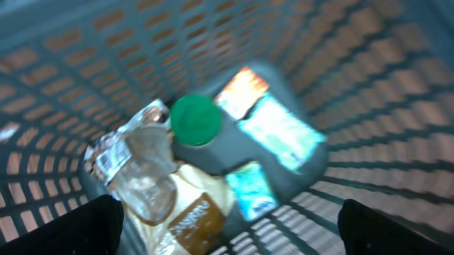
**Question:** Taking the pale green packet at (246, 180) as the starting point, is the green lid at (196, 120) up or down in the frame?
**Answer:** Up

**Question:** Would you say the claw sits to the right of the green lid at (196, 120)? Answer yes or no.
**Answer:** Yes

**Question:** Relative to the pale green packet at (246, 180), is the gripper positioned on the left or the right in this image?
**Answer:** Left

**Question:** Would the gripper's fingertips be short of the pale green packet at (246, 180) after a 400 millimeters push forward? Answer yes or no.
**Answer:** No

